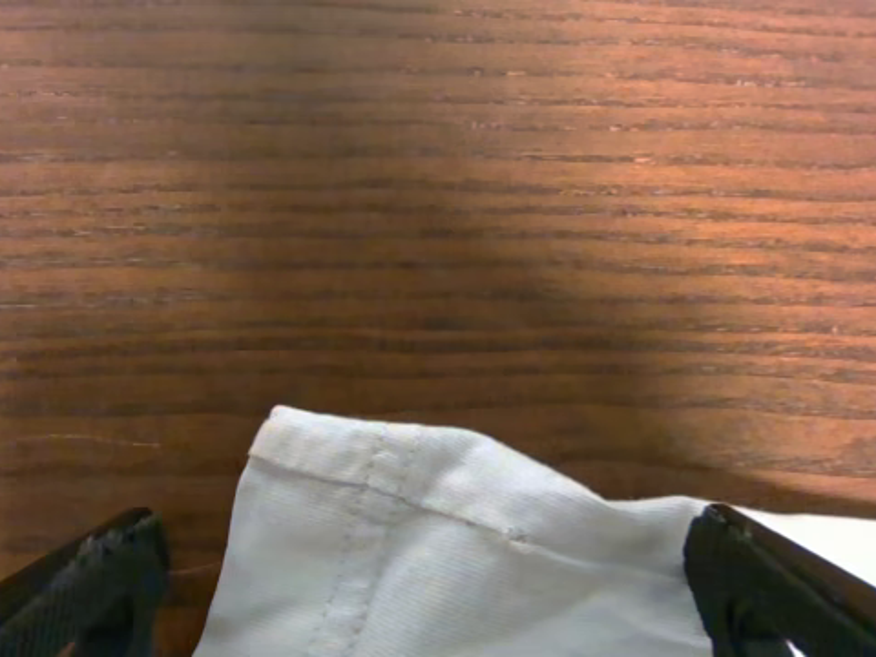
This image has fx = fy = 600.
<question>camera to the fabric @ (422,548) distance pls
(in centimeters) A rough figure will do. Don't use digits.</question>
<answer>Ten centimetres</answer>
